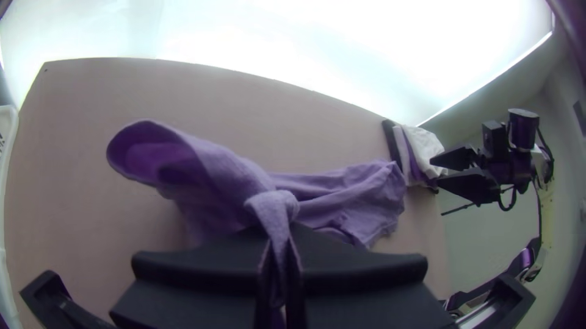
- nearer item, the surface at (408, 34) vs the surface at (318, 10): the surface at (318, 10)
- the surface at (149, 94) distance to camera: 10.6 inches
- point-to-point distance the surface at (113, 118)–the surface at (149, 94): 2.8 inches
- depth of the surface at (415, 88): 27.0 inches
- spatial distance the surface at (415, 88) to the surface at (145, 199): 37.0 inches
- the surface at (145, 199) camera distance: 8.7 inches
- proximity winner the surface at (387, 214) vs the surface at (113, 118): the surface at (113, 118)
